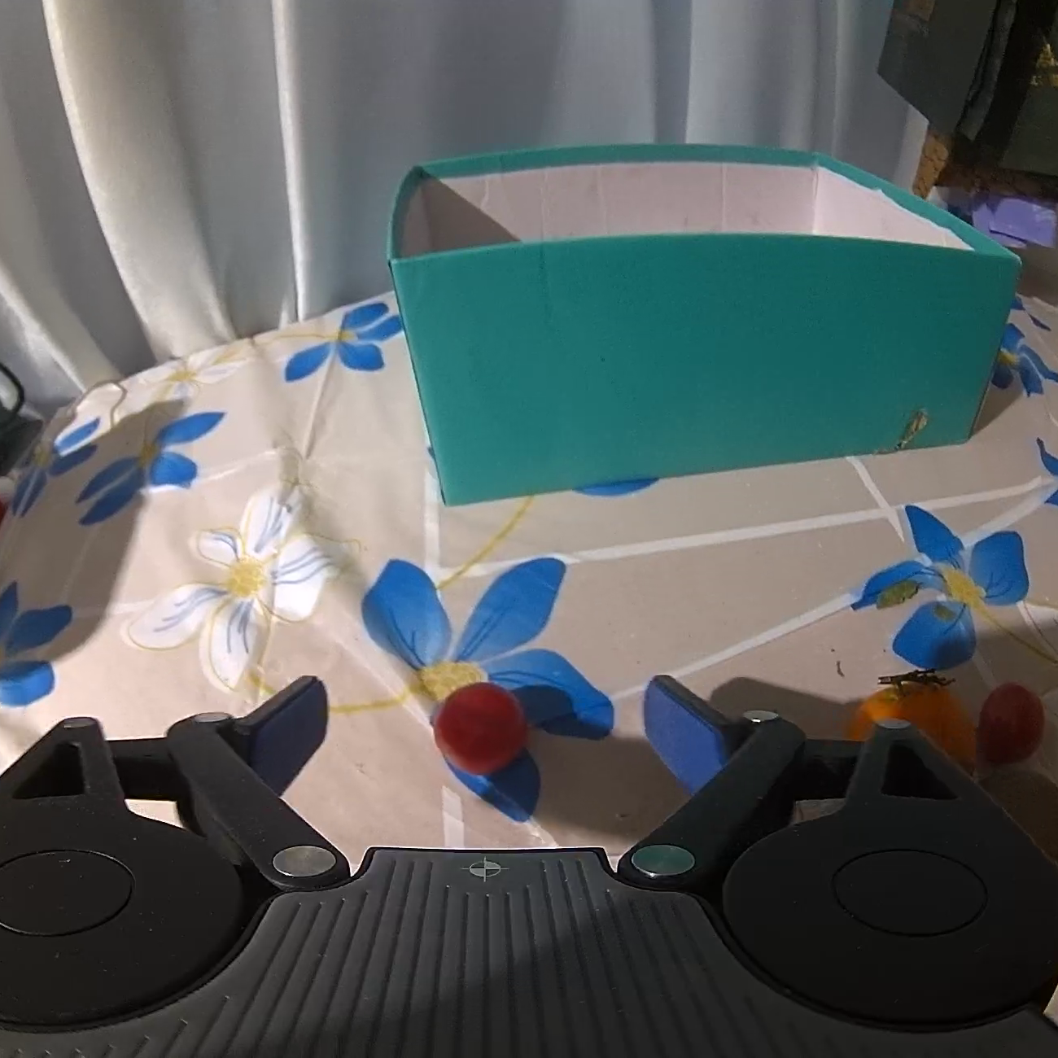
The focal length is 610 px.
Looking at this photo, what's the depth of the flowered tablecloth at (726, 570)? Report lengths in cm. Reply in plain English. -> In camera coordinates, the flowered tablecloth at (726, 570) has a depth of 21.6 centimeters.
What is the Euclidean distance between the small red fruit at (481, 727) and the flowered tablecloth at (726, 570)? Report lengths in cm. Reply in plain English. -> A straight line from the small red fruit at (481, 727) to the flowered tablecloth at (726, 570) would be 11.2 centimeters long.
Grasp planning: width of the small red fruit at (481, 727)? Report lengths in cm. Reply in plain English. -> The width across the small red fruit at (481, 727) works out to 2.7 centimeters.
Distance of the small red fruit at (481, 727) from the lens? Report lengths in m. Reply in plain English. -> Measured from the camera, the small red fruit at (481, 727) is 0.165 meters away.
